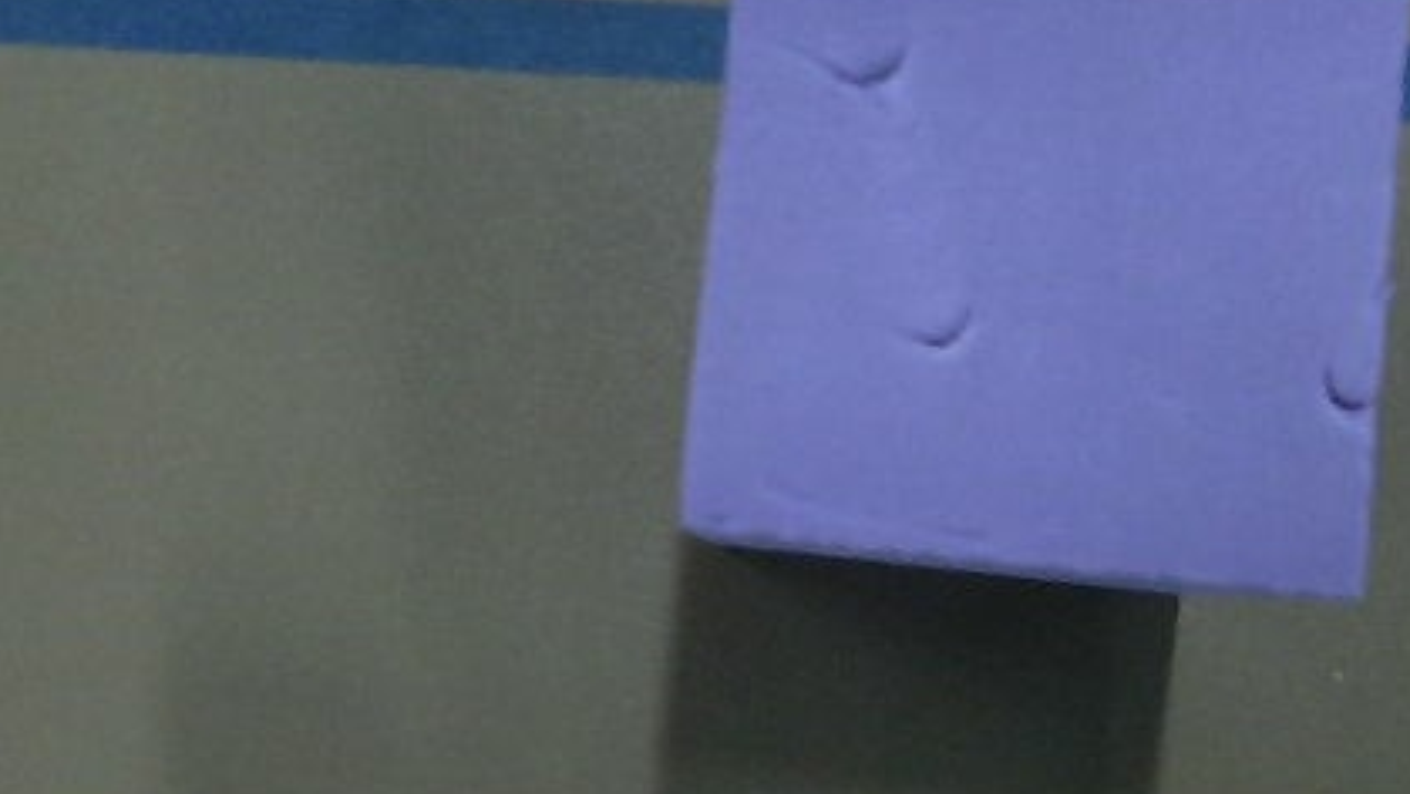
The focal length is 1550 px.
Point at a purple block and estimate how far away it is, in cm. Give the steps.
Pixel: (1044, 307)
Opposite edges: (714, 204), (1384, 276)
Size in the image = sqrt((1384 - 714)^2 + (276 - 204)^2) = 674 px
True size ≈ 6.0 cm
Distance from the camera = focal length * true size / size in the image = 1550 * 6.0 / 674 = 13.8 cm
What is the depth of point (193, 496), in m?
0.20
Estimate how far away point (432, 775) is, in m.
0.20
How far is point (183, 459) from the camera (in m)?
0.20
